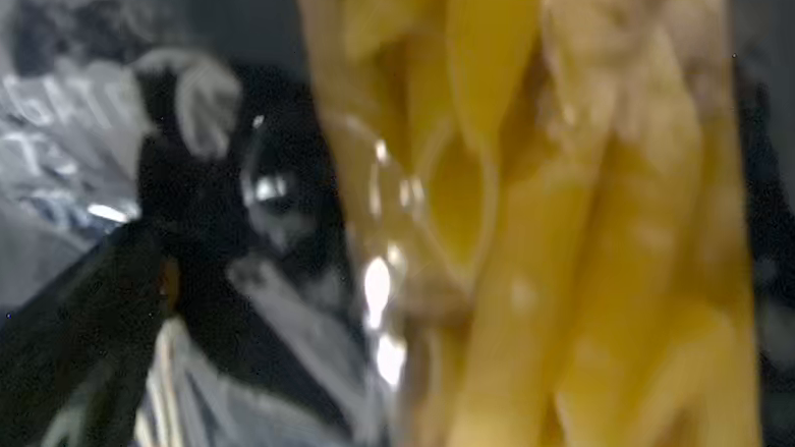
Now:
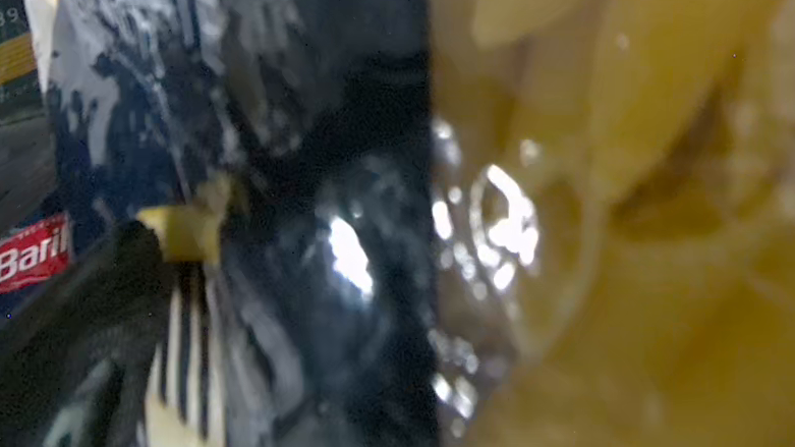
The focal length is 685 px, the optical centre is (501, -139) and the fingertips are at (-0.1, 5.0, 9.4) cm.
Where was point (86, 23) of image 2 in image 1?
out of view
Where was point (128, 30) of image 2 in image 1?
[9, 155]
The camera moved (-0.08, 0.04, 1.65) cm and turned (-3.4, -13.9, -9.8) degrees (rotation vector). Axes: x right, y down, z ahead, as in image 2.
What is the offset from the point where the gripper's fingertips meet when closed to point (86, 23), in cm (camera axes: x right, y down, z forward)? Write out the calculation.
In image 1: out of view, so can't triangulate
Depth by eye: about 9.8 cm
Right of the camera = (x - centre x) * depth / focal length = (86 - 501) * 9.8 / 685 = -5.9 cm
Down from the camera = (y - centre y) * depth / focal length = (23 - (-139)) * 9.8 / 685 = 2.3 cm
From the fingertips = (right, down, depth) - fingertips = (-5.9, 2.3, 9.8) - (-0.1, 5.0, 9.4) = (-5.8, -2.7, 0.4) cm
Would closing now pinch that exact spot? no
